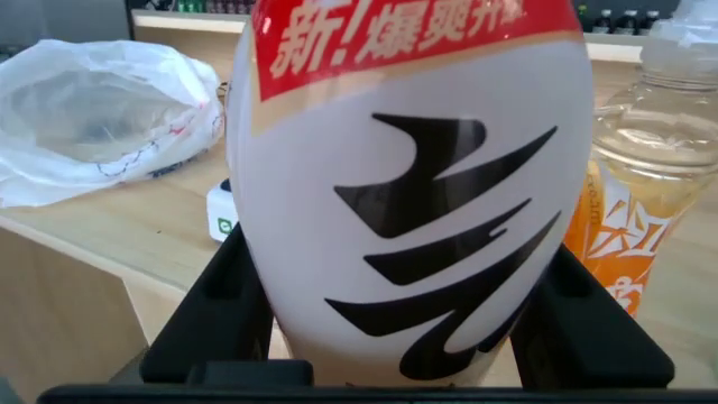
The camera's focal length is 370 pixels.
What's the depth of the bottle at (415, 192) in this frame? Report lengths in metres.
0.059
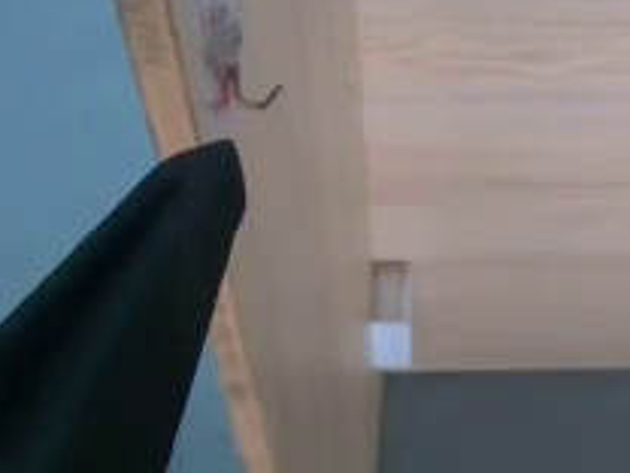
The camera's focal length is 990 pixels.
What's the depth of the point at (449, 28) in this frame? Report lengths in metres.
0.829
